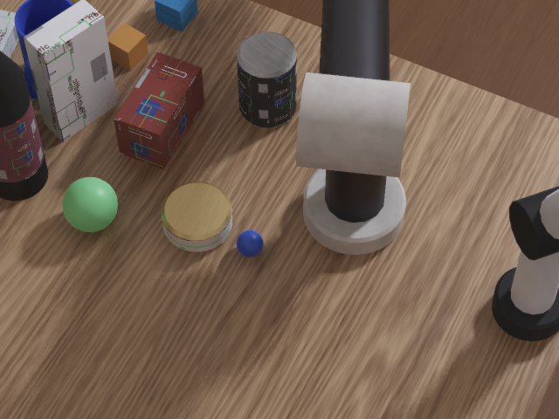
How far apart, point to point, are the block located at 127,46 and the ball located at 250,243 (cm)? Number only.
34
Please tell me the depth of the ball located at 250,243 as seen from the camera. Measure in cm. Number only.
169
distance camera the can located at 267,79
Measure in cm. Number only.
174
